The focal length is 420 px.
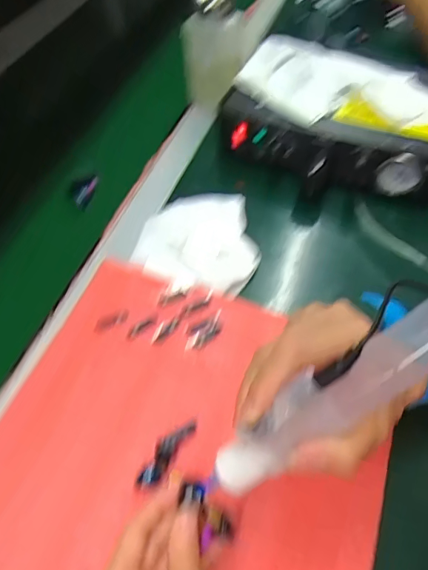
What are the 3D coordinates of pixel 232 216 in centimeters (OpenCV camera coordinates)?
(1.7, -6.6, 40.8)

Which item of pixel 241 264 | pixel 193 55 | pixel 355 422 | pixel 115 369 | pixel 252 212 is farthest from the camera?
pixel 193 55

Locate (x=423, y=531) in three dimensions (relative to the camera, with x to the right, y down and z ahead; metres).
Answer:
(0.135, 0.159, 0.273)

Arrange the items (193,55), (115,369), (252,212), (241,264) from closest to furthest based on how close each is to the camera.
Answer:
(115,369), (241,264), (252,212), (193,55)

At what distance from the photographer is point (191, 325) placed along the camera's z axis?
0.347 m

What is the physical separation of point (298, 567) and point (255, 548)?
0.027 m

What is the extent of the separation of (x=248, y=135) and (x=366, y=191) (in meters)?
0.136

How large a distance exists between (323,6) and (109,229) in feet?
1.914

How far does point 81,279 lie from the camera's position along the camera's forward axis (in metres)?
0.381

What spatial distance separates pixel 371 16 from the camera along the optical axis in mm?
661

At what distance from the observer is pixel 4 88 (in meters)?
0.712

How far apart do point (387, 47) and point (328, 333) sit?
25.35 inches

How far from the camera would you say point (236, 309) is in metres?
0.353

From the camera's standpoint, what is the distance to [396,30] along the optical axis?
647 mm

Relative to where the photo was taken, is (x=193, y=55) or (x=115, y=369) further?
(x=193, y=55)

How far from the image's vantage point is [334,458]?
0.637 feet

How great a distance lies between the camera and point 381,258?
38.5 cm

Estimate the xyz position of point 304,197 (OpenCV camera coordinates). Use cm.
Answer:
(9.9, -9.5, 46.0)

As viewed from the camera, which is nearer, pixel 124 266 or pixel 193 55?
pixel 124 266

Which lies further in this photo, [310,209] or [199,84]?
[199,84]

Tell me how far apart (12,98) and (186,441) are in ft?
2.266

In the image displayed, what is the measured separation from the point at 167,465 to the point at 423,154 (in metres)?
0.352

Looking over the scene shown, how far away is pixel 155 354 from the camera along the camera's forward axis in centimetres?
33.6
